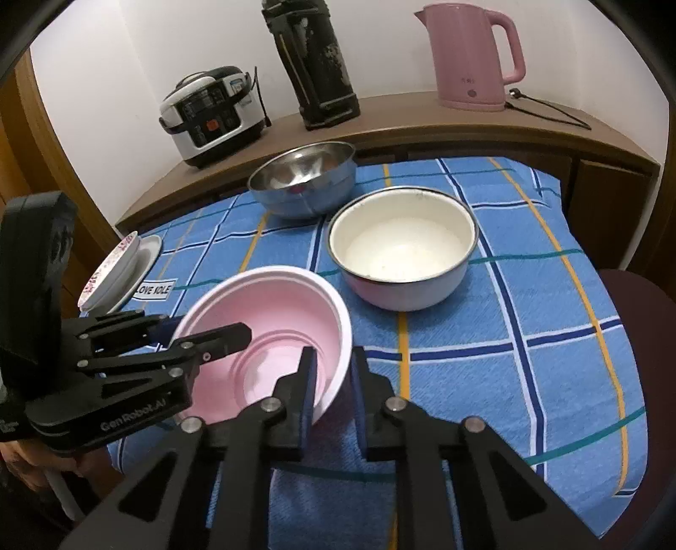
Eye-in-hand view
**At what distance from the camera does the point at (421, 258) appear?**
around 7.8 inches

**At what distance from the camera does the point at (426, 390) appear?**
around 5.5 inches

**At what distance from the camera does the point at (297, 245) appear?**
around 10.4 inches

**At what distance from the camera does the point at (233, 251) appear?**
around 11.4 inches

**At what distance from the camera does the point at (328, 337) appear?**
around 6.2 inches

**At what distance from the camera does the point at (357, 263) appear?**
around 8.2 inches

